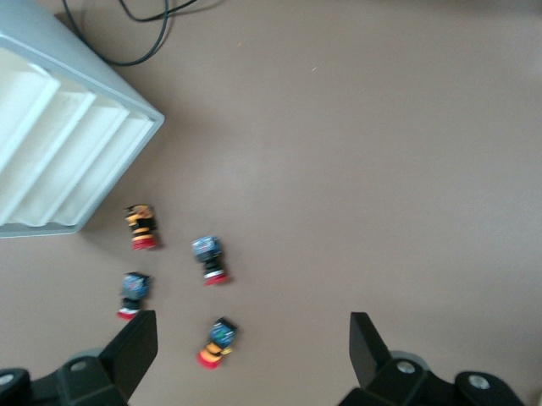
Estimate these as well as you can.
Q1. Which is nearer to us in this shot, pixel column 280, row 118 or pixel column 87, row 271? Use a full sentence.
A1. Weighing pixel column 280, row 118 against pixel column 87, row 271 for camera distance, the nearer is pixel column 280, row 118.

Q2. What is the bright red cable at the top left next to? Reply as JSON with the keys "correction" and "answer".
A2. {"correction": "The cable is dark, not bright red.", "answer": "It is next to the white ridged container."}

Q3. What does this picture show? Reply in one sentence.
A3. Seen from above, four small colourful figure-like objects lie on a plain greyish-beige surface near a white ridged container and a dark cable, with black gripper parts at the bottom edge.

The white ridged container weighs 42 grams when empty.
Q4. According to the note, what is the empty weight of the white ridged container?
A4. 42 grams

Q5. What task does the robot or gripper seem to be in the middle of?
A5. Probably picking up the small figures

